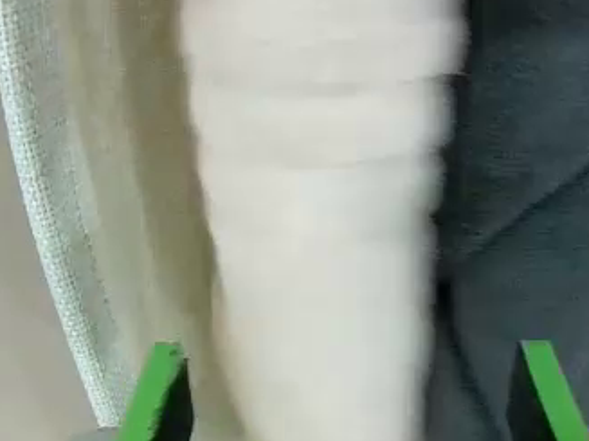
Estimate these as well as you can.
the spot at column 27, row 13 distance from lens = 5 in
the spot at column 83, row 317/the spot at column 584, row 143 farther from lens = the spot at column 584, row 143
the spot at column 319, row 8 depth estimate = 6 in
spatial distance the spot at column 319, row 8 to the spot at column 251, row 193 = 2 in
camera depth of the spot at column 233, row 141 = 7 in
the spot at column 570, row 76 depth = 6 in
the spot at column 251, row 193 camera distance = 7 in
